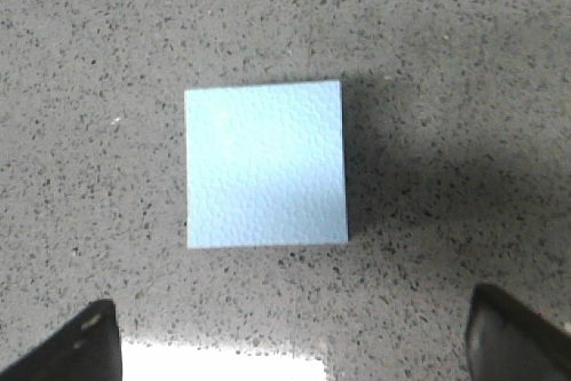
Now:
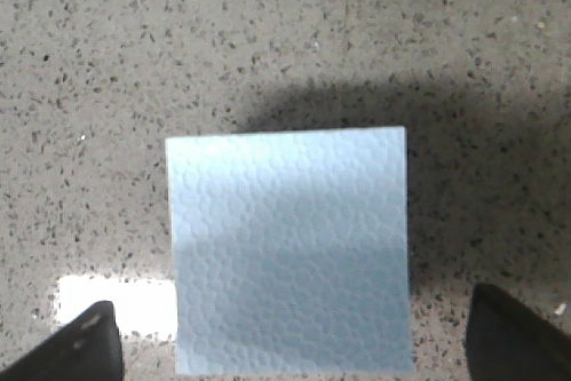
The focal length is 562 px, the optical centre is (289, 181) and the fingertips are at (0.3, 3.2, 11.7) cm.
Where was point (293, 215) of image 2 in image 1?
[268, 139]
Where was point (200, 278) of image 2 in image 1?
[205, 182]
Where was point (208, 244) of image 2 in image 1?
[211, 159]
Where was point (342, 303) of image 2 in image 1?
[300, 196]
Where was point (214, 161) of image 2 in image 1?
[216, 104]
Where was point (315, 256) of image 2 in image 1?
[282, 166]
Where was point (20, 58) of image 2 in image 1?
[74, 62]
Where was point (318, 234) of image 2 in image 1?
[284, 151]
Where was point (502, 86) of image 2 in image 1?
[421, 79]
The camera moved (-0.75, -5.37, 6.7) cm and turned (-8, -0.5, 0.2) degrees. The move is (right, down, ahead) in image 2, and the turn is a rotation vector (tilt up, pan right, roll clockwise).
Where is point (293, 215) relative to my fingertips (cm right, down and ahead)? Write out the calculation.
Match in image 1: (268, 139)
Lens distortion: small
Corrected for the turn = (268, 139) rotated by (8, 0.5, -0.2) degrees = (272, 59)
Disparity in y = 59 - 215 = -156 px
Pixels from centre = 59 - 181 = -122 px
Depth = (focal length * move down - pixels from centre * move ahead) / disparity = (562 * (-5.37) - (-122) * 6.7) / (-156) = (-3017.94 - (-817.4)) / (-156) = -2200.54 / (-156) = 14.1 cm
Right of the camera = (x - centre x) * depth / focal length = (293 - 289) * 14.1 / 562 = 0.1 cm
Down from the camera = (y - centre y) * depth / focal length = (215 - 181) * 14.1 / 562 = 0.9 cm
From the fingertips = (right, down, depth) - fingertips = (0.1, 0.9, 14.1) - (0.3, 3.2, 11.7) = (-0.2, -2.3, 2.4) cm
Between the fingers? no
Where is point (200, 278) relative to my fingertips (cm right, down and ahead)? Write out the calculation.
Match in image 1: (205, 182)
Lens distortion: small
Corrected for the turn = (205, 182) rotated by (8, 0.5, -0.2) degrees = (209, 103)
Disparity in y = 103 - 278 = -175 px
Pixels from centre = 103 - 181 = -78 px
Depth = (focal length * move down - pixels from centre * move ahead) / disparity = (562 * (-5.37) - (-78) * 6.7) / (-175) = (-3017.94 - (-522.6)) / (-175) = -2495.34 / (-175) = 14.3 cm
Right of the camera = (x - centre x) * depth / focal length = (200 - 289) * 14.3 / 562 = -2.3 cm
Down from the camera = (y - centre y) * depth / focal length = (278 - 181) * 14.3 / 562 = 2.5 cm
From the fingertips = (right, down, depth) - fingertips = (-2.3, 2.5, 14.3) - (0.3, 3.2, 11.7) = (-2.6, -0.7, 2.6) cm
Between the fingers? no
